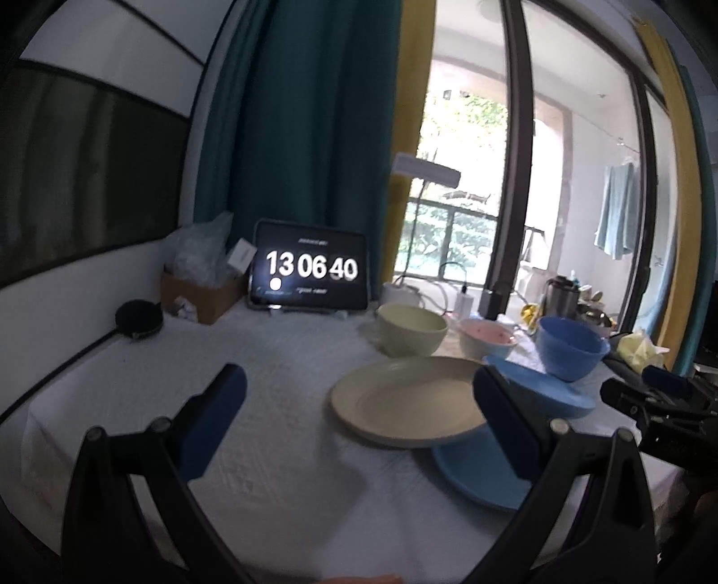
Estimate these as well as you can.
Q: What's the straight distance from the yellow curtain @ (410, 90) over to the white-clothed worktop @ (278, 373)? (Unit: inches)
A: 24.0 in
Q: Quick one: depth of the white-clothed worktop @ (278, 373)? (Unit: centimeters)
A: 33.1 cm
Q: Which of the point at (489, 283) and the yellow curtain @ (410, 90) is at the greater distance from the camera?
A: the point at (489, 283)
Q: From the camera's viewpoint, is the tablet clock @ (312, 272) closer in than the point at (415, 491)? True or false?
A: false
